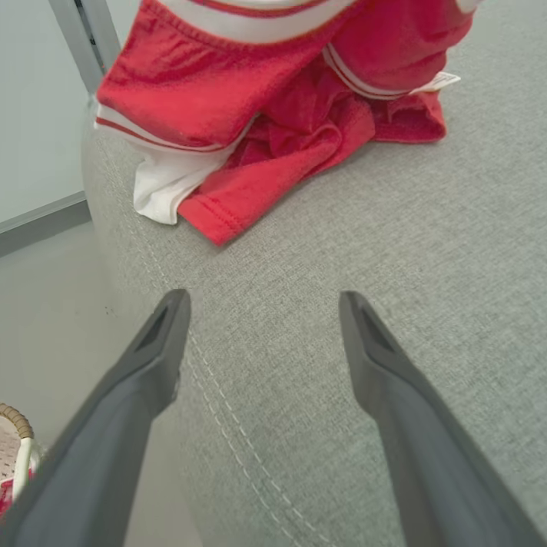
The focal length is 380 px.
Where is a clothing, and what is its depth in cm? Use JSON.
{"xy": [353, 56], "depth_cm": 17.5}
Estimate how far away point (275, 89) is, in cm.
17.1
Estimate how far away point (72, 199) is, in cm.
72.1
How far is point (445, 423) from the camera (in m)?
0.07
